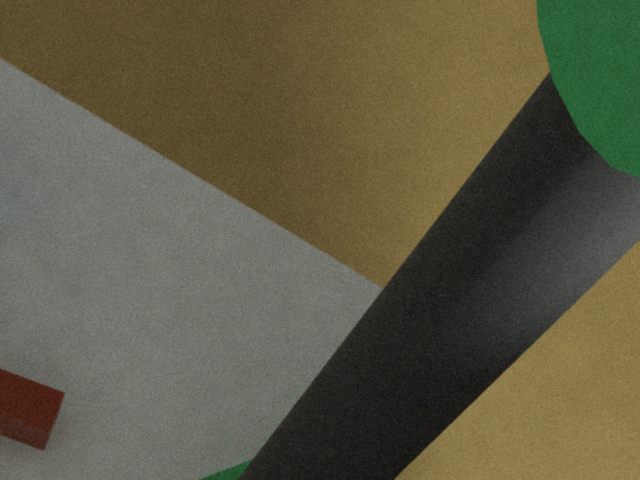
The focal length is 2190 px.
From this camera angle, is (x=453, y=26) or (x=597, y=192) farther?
(x=453, y=26)

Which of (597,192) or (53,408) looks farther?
(53,408)

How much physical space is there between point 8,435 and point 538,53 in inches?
51.46

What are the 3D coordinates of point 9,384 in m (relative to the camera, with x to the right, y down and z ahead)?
(-0.168, 0.078, 1.184)

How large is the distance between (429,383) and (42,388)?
46.7 centimetres

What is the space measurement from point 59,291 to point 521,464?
3.398 feet

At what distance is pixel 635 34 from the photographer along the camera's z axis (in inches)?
20.44

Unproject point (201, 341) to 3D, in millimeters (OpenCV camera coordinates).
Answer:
(-68, 58, 1252)

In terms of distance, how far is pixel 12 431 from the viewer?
1.195 meters

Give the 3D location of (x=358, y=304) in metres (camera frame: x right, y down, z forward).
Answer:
(0.023, 0.038, 1.281)

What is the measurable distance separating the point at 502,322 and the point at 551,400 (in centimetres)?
155.7

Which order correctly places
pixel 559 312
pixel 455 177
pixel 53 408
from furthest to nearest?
pixel 455 177, pixel 53 408, pixel 559 312

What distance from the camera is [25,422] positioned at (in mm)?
1177

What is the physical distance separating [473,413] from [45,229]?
40.13 inches

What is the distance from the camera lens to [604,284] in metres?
2.304

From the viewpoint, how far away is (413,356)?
750mm

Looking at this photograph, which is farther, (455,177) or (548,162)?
(455,177)

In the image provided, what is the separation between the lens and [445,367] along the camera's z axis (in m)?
0.743

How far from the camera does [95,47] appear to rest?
2295mm

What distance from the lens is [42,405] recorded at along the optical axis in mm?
1183

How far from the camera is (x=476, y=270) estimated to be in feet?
2.222

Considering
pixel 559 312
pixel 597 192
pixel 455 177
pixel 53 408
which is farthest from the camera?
pixel 455 177
